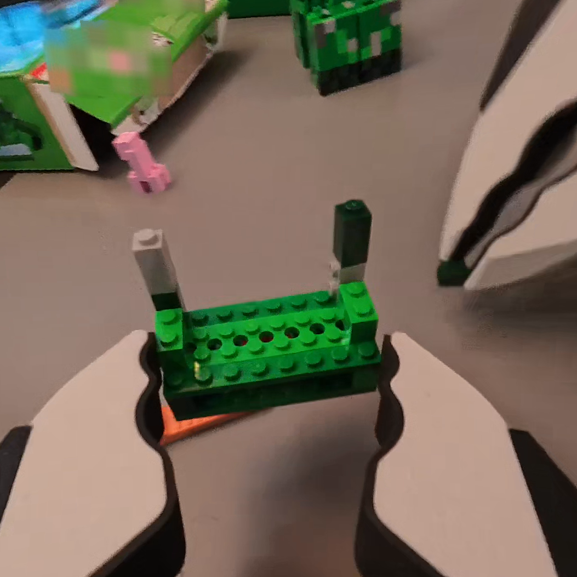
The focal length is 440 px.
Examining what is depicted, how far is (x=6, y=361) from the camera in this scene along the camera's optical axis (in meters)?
0.240

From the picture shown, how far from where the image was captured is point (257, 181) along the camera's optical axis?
32.7 centimetres

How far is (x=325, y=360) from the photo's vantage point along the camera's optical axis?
0.419ft

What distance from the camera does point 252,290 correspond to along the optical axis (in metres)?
0.245

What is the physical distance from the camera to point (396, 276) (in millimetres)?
232

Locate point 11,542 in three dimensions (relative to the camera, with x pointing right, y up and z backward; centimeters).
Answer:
(-4.2, -3.9, -5.9)

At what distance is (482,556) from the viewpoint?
2.40 inches

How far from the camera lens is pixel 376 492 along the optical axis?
0.071 metres

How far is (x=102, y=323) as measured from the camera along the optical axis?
0.815 feet

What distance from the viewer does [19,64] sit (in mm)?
363
